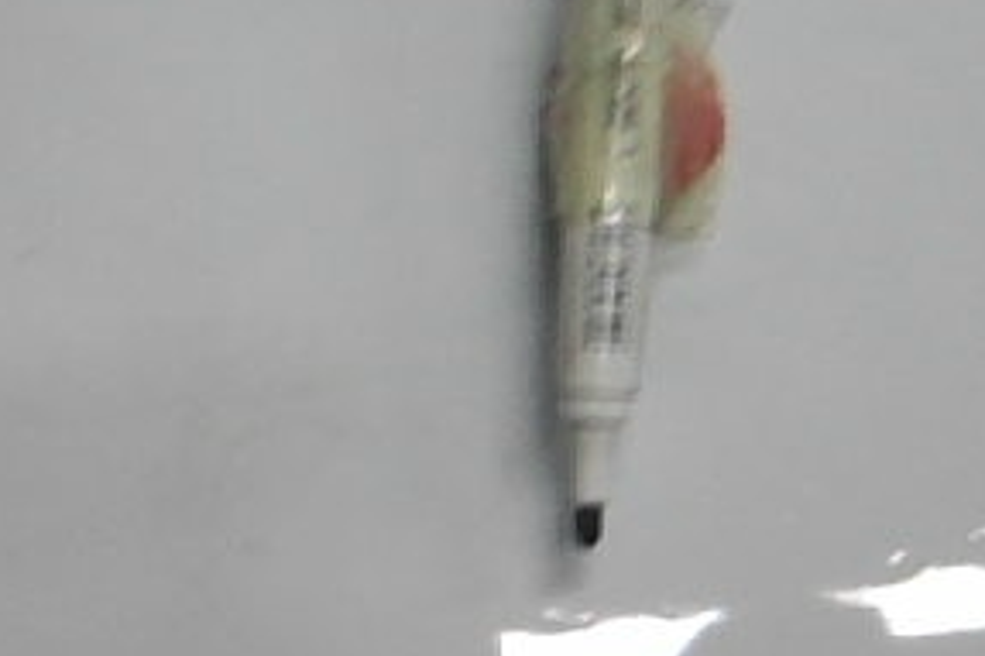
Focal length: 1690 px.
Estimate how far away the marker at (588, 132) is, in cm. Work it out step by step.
Real size ≈ 1.9 cm
Edge pixels: (549, 131), (659, 136)
Apparent size = √((659 − 549)² + (136 − 131)²) = 110 px
Distance = focal length × real size / apparent size = 1690 × 1.9 / 110 = 29.2 cm
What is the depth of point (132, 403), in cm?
29.7
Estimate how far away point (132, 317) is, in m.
0.298
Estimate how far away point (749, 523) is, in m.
0.294
